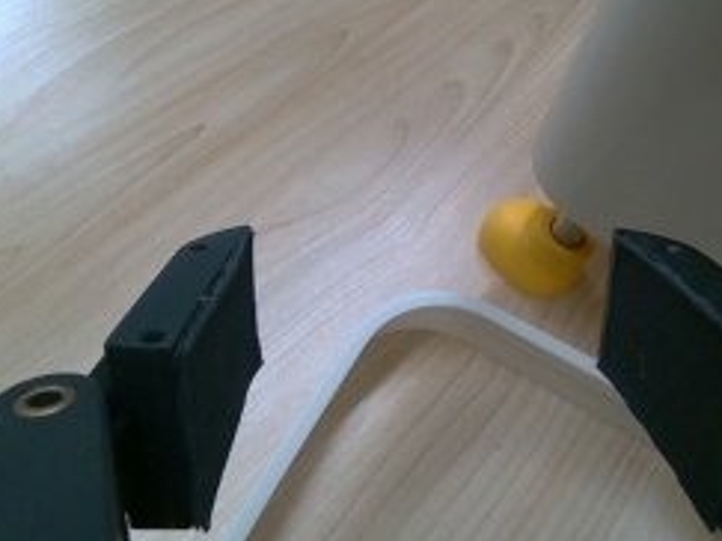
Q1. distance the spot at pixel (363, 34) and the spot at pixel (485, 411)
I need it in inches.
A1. Approximately 8.0 inches

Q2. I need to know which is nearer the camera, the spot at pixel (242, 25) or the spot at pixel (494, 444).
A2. The spot at pixel (494, 444)

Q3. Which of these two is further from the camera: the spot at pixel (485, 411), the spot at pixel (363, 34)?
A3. The spot at pixel (363, 34)

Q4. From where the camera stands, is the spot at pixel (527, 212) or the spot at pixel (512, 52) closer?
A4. The spot at pixel (527, 212)

